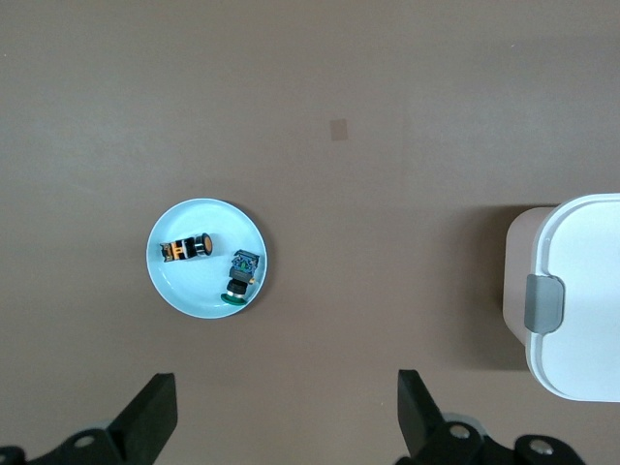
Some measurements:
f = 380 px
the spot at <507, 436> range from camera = 23.3 inches.
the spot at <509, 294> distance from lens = 20.6 inches.
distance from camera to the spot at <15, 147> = 22.6 inches.
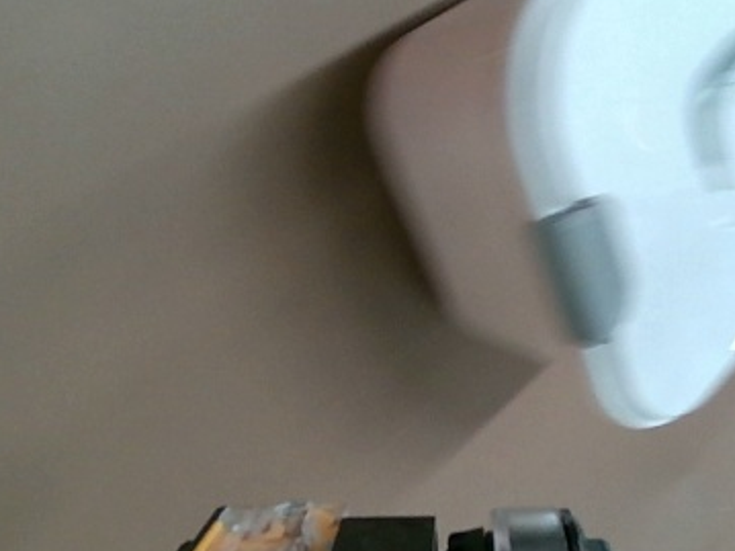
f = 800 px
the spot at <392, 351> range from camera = 18.8 inches.
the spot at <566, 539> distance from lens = 5.3 inches.
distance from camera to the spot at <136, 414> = 15.3 inches.
